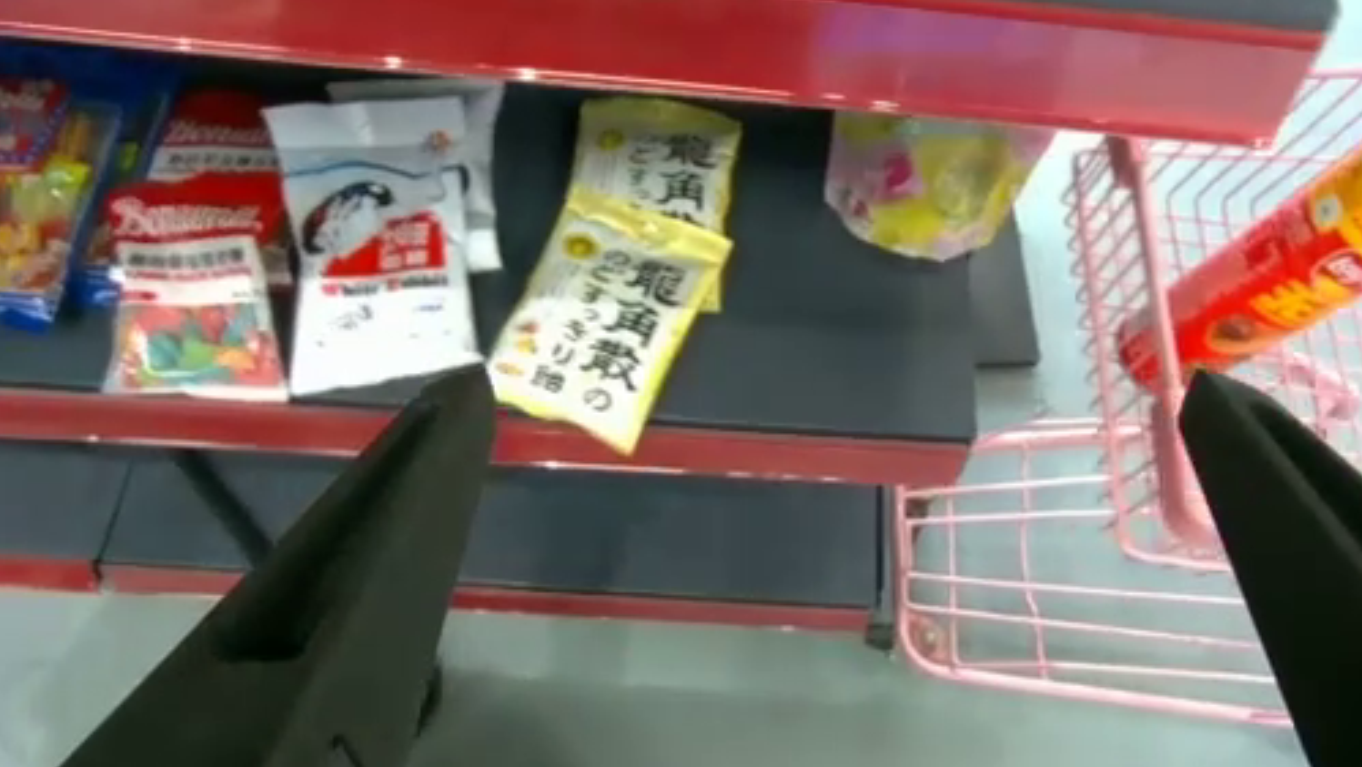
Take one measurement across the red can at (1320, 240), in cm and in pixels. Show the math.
Real span ≈ 6.4 cm
Opposite edges: (1296, 194), (1353, 300)
Span in the image = √((1353 − 1296)² + (300 − 194)²) = 120 px
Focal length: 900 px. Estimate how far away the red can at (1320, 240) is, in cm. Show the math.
Distance from the camera = focal length × real span / span in the image = 900 × 6.4 / 120 = 48.0 cm
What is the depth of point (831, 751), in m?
1.095
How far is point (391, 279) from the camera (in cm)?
64.8
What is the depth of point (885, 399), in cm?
69.3
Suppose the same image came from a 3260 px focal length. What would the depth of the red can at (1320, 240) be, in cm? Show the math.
Distance from the camera = focal length × real span / span in the image = 3260 × 6.4 / 120 = 173.9 cm
